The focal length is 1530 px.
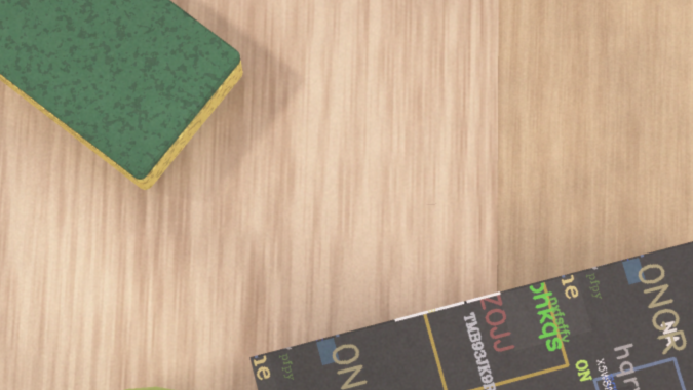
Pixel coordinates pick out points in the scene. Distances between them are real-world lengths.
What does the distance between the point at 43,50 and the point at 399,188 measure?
0.153 m

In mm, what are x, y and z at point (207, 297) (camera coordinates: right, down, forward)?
(-55, 41, 614)

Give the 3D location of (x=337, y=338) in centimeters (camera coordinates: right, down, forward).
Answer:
(-0.3, 5.4, 58.0)

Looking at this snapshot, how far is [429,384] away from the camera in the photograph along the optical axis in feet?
1.893

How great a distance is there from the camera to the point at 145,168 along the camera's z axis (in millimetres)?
598

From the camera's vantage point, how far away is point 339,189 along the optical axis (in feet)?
2.047

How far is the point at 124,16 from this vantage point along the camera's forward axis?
61.0 centimetres

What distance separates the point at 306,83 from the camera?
0.633 meters

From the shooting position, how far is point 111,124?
60.1 centimetres

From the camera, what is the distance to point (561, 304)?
0.584 meters

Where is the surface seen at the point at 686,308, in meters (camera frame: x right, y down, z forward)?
(0.130, 0.043, 0.585)

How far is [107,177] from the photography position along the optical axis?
62.3 cm

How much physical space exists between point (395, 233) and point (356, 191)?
2.3 centimetres

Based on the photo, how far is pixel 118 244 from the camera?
0.618 meters
